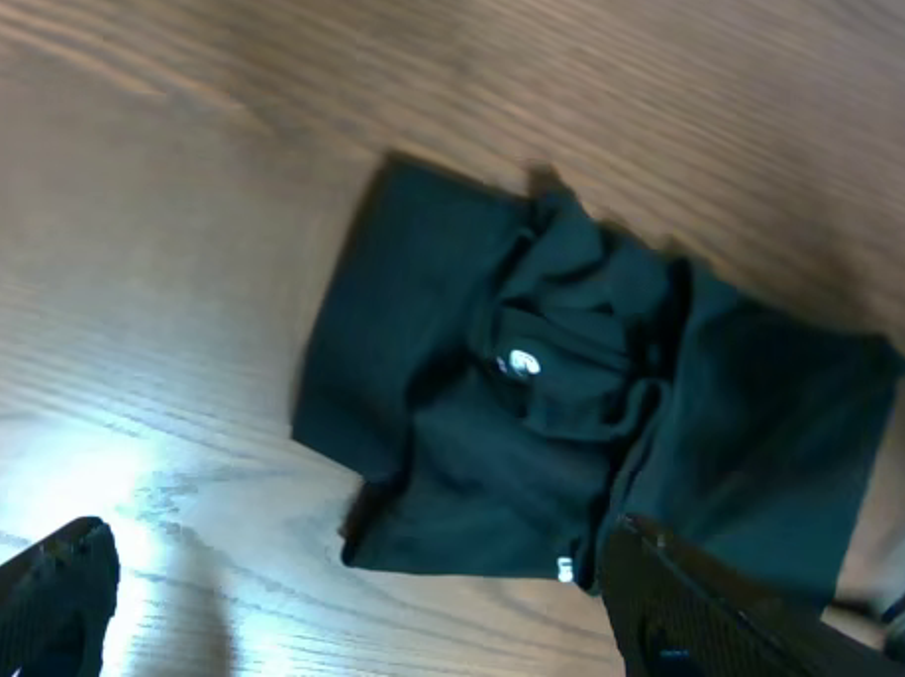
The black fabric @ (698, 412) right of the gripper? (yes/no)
Yes
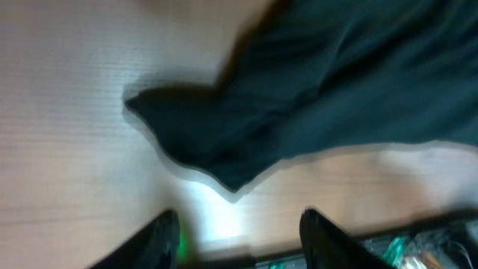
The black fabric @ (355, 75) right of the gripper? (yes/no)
Yes
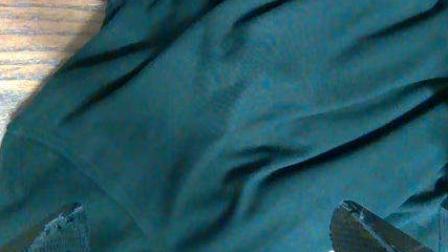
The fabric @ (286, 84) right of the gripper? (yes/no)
Yes
